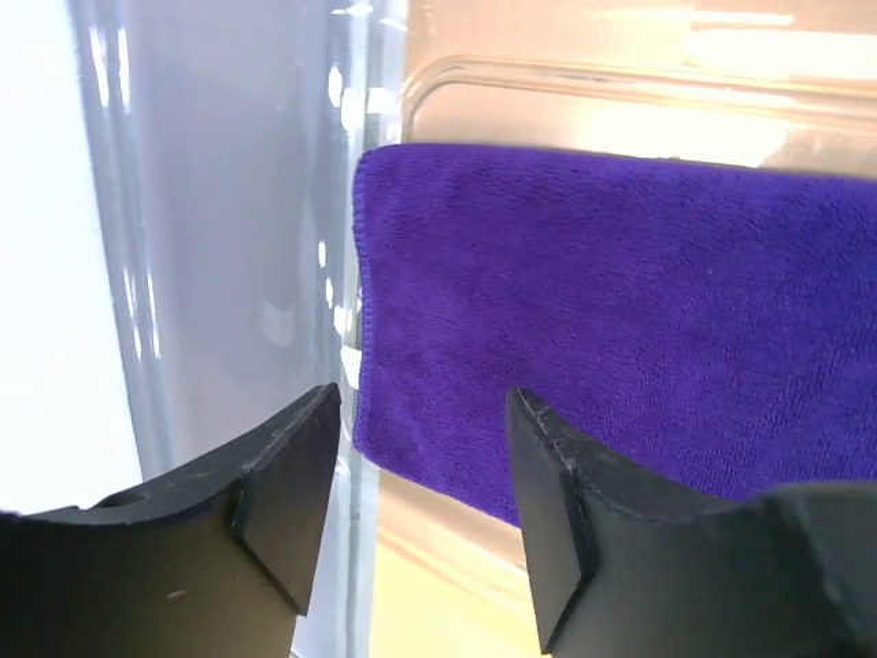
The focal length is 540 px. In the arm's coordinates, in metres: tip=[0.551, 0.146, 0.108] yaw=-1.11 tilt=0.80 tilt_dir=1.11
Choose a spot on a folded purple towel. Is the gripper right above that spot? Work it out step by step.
Folded purple towel: at (617, 314)
Where the gripper would land: (514, 340)
Gap right in the picture ≈ 0.036 m
Gap up in the picture ≈ 0.014 m
Picture right, in the arm's axes = (cos(yaw), sin(yaw)) = (cos(-1.11), sin(-1.11)) = (0.445, -0.896)
Picture up, in the arm's axes = (-sin(yaw), cos(yaw)) = (0.896, 0.445)
Move = gap right × picture right + gap up × picture up = 0.036 × (0.445, -0.896) + 0.014 × (0.896, 0.445) = (0.029, -0.026) m
Goal = tip + move = (0.551, 0.146) + (0.029, -0.026) = (0.580, 0.120) m
Length of the move = √(0.029² + (-0.026)²) = 0.039 m
Lined up (within 0.02 m)? 0.039 ≥ 0.02, so no
